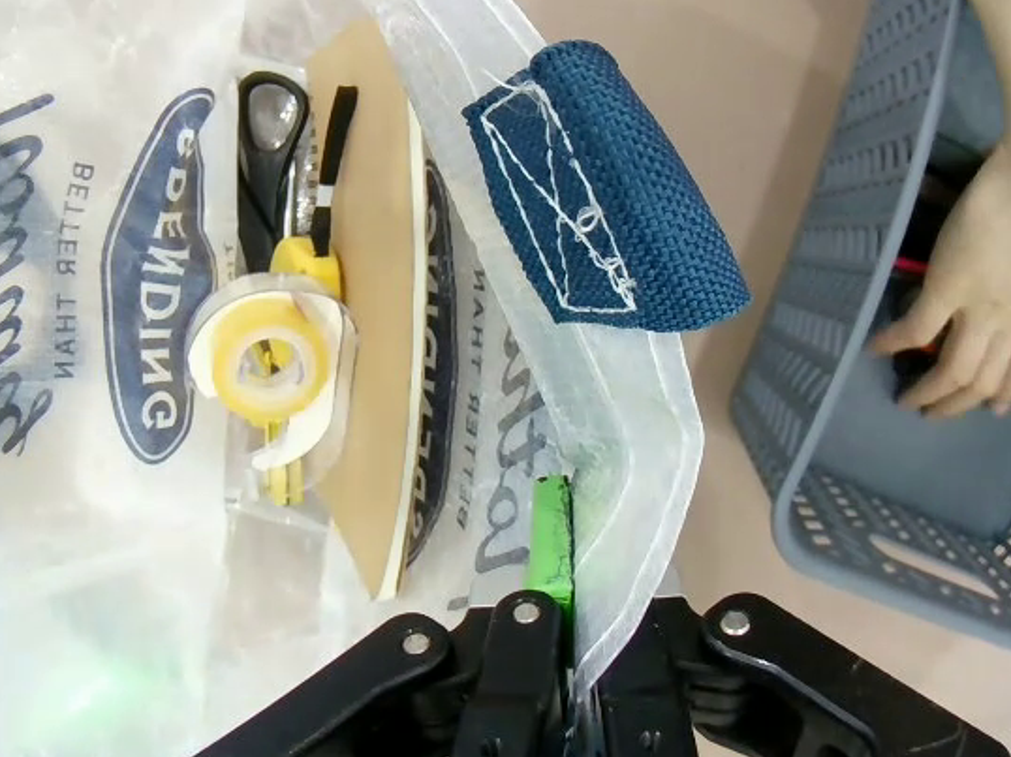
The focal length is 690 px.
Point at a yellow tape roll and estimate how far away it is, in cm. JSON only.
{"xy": [264, 397], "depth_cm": 20.9}
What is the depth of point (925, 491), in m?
0.298
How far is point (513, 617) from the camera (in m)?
0.103
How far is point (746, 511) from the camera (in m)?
0.325
